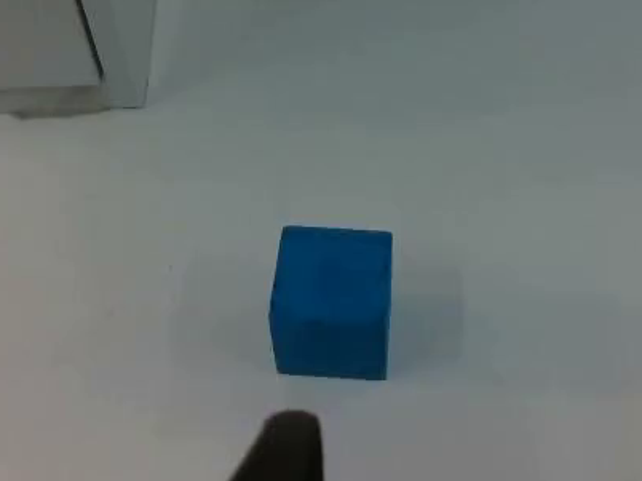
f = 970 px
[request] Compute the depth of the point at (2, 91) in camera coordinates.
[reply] about 54 cm
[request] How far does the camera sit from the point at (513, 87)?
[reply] about 56 cm
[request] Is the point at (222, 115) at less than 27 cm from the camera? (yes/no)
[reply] no
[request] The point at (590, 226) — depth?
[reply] about 49 cm
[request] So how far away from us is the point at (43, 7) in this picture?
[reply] about 49 cm
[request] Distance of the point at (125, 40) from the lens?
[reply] about 52 cm
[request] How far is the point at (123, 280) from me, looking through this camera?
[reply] about 48 cm
